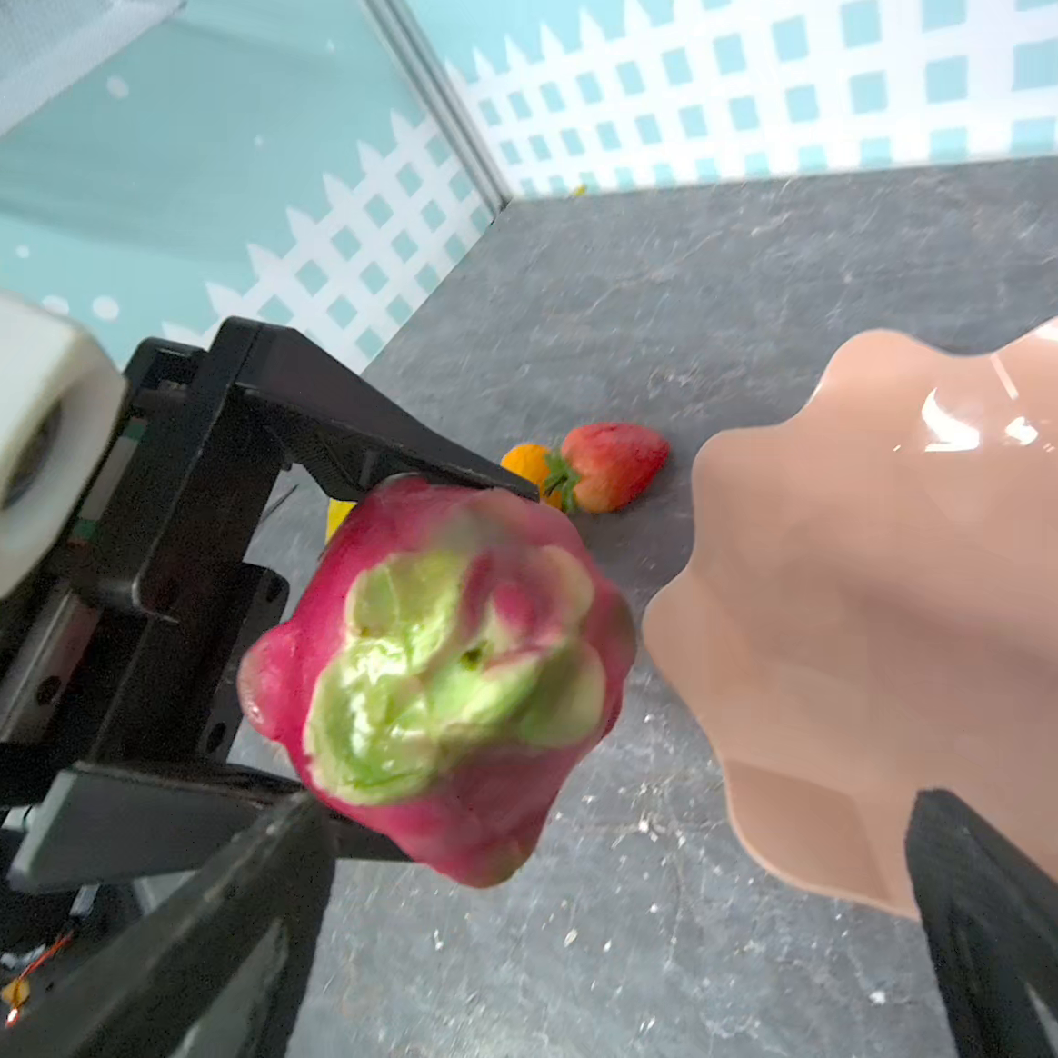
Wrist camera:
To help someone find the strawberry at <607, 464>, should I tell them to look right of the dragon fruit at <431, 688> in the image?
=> yes
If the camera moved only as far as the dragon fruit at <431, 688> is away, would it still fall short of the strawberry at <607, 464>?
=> yes
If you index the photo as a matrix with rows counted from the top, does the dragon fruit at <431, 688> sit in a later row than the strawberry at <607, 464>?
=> yes
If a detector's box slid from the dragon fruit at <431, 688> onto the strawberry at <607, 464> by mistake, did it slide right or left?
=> right
